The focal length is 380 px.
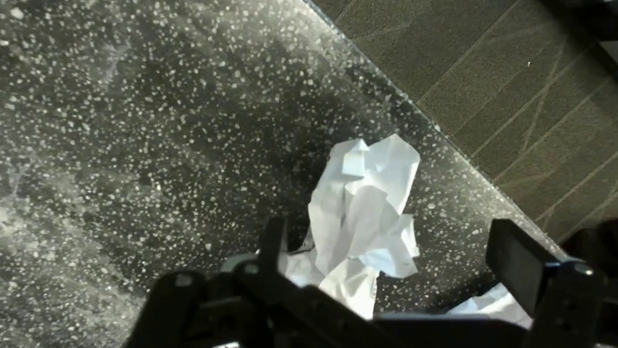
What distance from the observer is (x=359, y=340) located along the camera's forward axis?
0.08 m

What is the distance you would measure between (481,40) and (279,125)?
38.13 inches

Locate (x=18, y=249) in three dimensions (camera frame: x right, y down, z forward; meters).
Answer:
(-0.168, 0.044, 0.222)

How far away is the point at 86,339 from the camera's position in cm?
24.1

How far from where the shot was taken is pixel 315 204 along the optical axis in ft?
0.58

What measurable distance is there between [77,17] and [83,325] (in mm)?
180

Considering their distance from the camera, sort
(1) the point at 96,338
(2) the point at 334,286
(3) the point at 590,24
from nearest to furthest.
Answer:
(2) the point at 334,286
(1) the point at 96,338
(3) the point at 590,24

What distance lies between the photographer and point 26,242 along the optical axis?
8.68 inches

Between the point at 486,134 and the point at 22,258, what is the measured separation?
108.4 centimetres

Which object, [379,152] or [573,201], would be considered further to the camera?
[573,201]

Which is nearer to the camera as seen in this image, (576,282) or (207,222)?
(576,282)

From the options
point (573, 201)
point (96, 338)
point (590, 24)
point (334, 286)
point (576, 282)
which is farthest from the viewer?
point (573, 201)

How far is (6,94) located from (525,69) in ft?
3.66

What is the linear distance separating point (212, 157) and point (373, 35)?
88.4 centimetres

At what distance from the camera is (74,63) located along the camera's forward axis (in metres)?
0.19

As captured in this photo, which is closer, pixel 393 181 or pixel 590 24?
pixel 393 181

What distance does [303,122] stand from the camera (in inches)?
7.68

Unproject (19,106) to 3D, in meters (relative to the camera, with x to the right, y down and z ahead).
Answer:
(-0.148, -0.034, 0.196)

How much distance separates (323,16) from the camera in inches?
7.11

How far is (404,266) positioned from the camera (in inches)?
6.33

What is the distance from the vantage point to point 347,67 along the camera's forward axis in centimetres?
18.6

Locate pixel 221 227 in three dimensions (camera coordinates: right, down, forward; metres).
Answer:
(-0.050, 0.030, 0.215)
